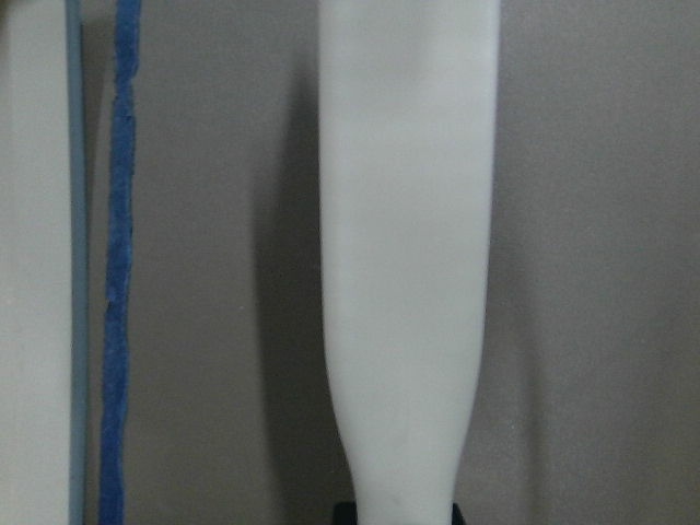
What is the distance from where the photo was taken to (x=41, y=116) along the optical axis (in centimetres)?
19.4

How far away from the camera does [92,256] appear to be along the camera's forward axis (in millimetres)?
195

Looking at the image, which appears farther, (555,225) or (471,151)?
(555,225)

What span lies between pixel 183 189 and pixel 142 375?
0.07 meters

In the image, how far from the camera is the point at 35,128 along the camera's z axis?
0.19 m

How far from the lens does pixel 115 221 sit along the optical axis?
195mm

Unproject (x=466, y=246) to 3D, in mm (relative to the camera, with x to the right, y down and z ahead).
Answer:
(26, -3, 112)

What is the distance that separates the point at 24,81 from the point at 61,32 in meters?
0.02

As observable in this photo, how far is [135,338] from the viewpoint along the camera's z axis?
0.20m

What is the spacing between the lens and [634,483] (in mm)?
196

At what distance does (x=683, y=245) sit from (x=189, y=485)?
0.21m

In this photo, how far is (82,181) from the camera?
0.639 feet

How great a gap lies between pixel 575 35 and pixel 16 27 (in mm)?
217

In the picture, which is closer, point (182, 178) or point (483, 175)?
point (483, 175)

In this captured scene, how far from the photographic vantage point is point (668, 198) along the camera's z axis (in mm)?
197

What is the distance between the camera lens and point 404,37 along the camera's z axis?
106 mm

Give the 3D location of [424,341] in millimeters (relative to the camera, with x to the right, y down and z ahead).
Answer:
(16, 18, 113)

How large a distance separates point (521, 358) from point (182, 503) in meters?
0.14

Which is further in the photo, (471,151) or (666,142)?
(666,142)

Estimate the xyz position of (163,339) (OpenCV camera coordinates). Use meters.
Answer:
(-0.072, 0.030, 0.195)

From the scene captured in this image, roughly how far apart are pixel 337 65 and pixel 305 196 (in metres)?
0.09
